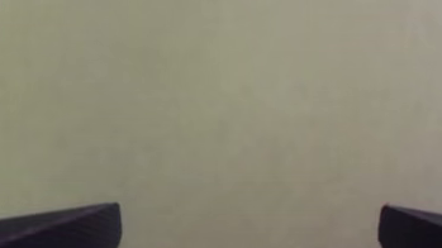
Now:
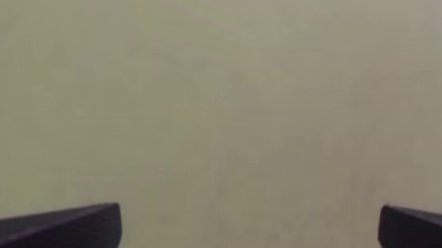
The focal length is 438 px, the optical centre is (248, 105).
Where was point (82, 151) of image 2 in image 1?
[301, 46]
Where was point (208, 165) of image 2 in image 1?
[408, 85]
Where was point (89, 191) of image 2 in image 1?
[304, 82]
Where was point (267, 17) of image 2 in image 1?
out of view
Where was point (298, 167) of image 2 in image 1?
out of view
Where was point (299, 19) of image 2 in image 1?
out of view
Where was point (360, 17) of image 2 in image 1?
out of view
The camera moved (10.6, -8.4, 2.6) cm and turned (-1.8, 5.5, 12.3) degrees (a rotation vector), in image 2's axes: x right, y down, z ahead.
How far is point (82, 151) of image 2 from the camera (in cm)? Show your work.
In image 1: (301, 46)
Lens distortion: too large to triangulate
Depth ≈ 27.2 cm
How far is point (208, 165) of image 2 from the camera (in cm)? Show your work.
In image 1: (408, 85)
Lens distortion: too large to triangulate
Depth ≈ 28.3 cm
